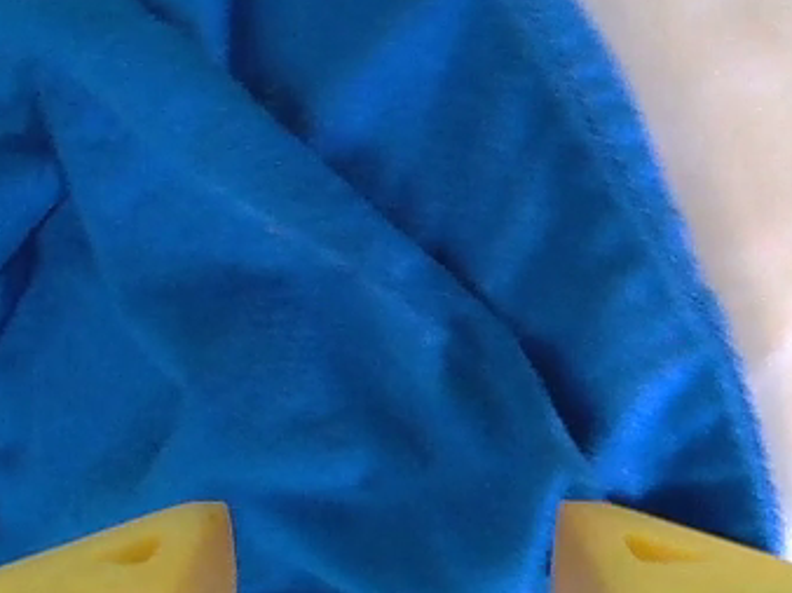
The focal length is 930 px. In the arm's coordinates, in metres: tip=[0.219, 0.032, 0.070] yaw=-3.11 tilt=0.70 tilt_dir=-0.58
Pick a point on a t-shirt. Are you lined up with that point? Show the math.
T-shirt: at (226, 216)
Going straight down, the gripper lands at: (565, 434)
Gap right in the image ≈ -0.060 m
Gap up in the image ≈ 0.028 m
Image right, in the arm's axes = (cos(yaw), sin(yaw)) = (cos(-3.11), sin(-3.11)) = (-1.000, -0.032)
Image up, in the arm's axes = (-sin(yaw), cos(yaw)) = (0.032, -1.000)
Move = gap right · image right + gap up · image up = -0.060 · (-1.000, -0.032) + 0.028 · (0.032, -1.000) = (0.061, -0.026) m
Target = tip + move = (0.219, 0.032) + (0.061, -0.026) = (0.280, 0.006) m
Length of the move = √(0.061² + (-0.026)²) = 0.066 m
Lined up (within 0.02 m)? 0.066 ≥ 0.02, so no
